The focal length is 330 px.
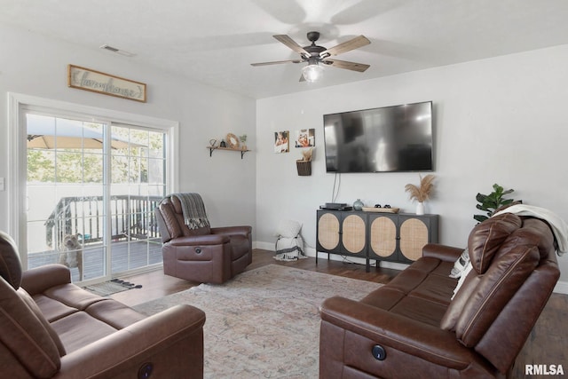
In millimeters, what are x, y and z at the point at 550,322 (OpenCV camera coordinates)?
(2218, 1107, 2736)

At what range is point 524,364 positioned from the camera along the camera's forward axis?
211 cm

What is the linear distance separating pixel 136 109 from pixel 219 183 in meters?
1.64

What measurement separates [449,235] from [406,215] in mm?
613

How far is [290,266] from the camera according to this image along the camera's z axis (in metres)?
4.54

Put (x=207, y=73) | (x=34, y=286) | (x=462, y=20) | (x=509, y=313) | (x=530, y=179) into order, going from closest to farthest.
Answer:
(x=509, y=313) < (x=34, y=286) < (x=462, y=20) < (x=530, y=179) < (x=207, y=73)

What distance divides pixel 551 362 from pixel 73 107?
15.3 ft

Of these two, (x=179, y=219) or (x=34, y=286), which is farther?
(x=179, y=219)

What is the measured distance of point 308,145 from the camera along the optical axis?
5238 mm

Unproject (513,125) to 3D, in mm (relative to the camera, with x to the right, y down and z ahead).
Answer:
(2600, -724, 3729)

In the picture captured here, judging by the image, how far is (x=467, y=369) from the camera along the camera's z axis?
4.07ft

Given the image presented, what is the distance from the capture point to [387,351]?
55.2 inches

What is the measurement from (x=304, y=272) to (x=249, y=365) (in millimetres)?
2237

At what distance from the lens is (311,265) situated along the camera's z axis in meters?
4.62

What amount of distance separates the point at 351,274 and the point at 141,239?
2.75m

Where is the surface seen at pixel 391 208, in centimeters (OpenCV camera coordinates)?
(142, 25, 434)

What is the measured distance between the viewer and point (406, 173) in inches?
175

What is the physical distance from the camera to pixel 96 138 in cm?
381

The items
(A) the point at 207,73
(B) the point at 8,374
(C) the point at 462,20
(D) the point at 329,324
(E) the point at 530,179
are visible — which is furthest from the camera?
(A) the point at 207,73

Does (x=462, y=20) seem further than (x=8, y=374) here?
Yes

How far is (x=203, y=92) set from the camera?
193 inches

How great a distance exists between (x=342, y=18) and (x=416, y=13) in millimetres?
626

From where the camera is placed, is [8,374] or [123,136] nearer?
[8,374]
